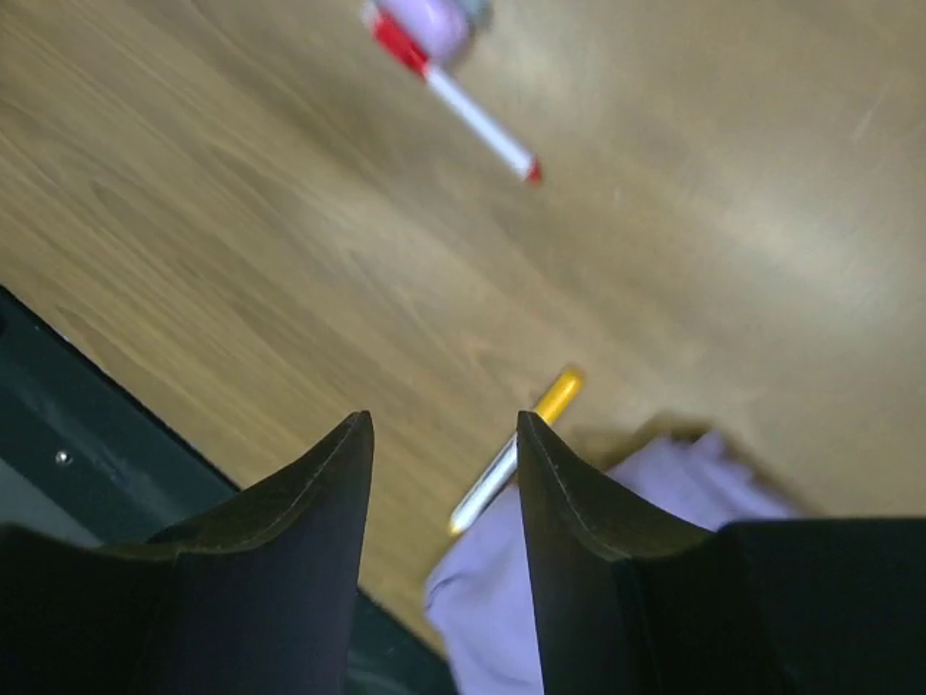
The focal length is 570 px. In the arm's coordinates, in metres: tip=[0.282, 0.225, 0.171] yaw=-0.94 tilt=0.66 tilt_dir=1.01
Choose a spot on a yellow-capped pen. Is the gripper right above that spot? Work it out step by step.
Yellow-capped pen: at (570, 380)
Going straight down, the gripper lands at: (538, 310)
Gap right in the image ~ 0.018 m
Gap up in the image ~ -0.036 m
Image right, in the arm's axes = (cos(yaw), sin(yaw)) = (cos(-0.94), sin(-0.94)) = (0.590, -0.808)
Image up, in the arm's axes = (-sin(yaw), cos(yaw)) = (0.808, 0.590)
Move = gap right * image right + gap up * image up = 0.018 * (0.590, -0.808) + (-0.036) * (0.808, 0.590) = (-0.018, -0.036) m
Goal = tip + move = (0.282, 0.225) + (-0.018, -0.036) = (0.264, 0.189) m
Length of the move = sqrt((-0.018)**2 + (-0.036)**2) = 0.040 m
Lined up (within 0.02 m)? 0.040 >= 0.02, so no
